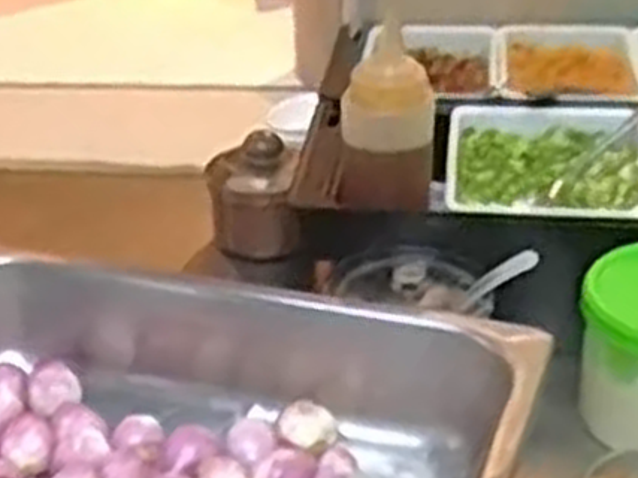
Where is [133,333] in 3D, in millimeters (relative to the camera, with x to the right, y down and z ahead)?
(-104, 53, 661)

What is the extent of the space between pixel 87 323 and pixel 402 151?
0.20 m

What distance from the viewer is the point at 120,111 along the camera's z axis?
3.640 ft

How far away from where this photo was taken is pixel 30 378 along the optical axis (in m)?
0.61

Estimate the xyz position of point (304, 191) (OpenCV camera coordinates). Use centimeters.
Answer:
(-0.9, -2.6, 67.4)

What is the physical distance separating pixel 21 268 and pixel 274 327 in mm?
142

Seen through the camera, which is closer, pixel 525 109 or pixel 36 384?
pixel 36 384

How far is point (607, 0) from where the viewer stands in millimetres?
887

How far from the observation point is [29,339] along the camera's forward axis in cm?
65.5

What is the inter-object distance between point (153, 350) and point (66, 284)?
2.42 inches

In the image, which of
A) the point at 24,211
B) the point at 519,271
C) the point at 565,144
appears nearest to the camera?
the point at 519,271

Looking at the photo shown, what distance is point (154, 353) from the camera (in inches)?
26.14

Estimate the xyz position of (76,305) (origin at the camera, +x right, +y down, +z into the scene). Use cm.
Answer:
(-13.5, 3.7, 65.4)

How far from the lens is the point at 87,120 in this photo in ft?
3.62

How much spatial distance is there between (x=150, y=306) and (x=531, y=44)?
1.185ft

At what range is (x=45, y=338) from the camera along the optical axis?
658 millimetres

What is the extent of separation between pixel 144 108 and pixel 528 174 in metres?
0.47

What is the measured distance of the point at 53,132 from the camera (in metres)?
1.09

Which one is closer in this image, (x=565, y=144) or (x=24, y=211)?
(x=565, y=144)

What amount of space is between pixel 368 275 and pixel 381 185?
53 mm

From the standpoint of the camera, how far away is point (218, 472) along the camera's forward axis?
53.8 cm

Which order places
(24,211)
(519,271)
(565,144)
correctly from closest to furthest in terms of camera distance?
1. (519,271)
2. (565,144)
3. (24,211)

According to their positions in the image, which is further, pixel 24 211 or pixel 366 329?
pixel 24 211
